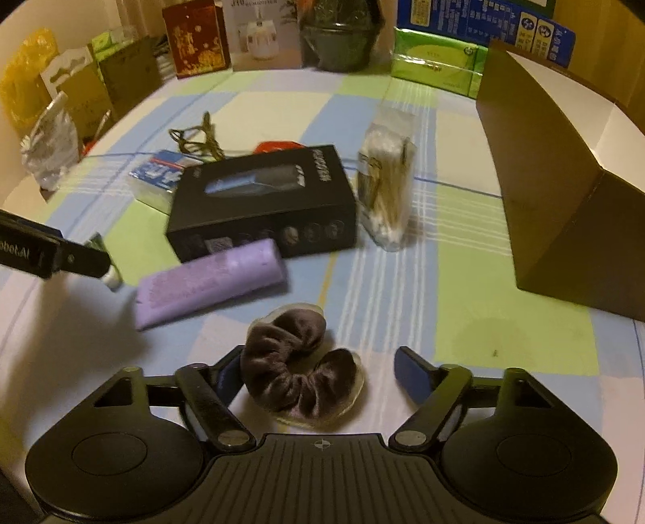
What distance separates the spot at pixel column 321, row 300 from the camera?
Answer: 19.6 centimeters
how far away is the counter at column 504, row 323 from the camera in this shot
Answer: 18.1 centimeters
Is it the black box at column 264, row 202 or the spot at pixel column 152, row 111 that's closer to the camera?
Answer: The black box at column 264, row 202
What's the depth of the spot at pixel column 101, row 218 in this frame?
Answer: 25.4 centimeters
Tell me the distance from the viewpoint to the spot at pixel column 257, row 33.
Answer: 38.4 centimeters
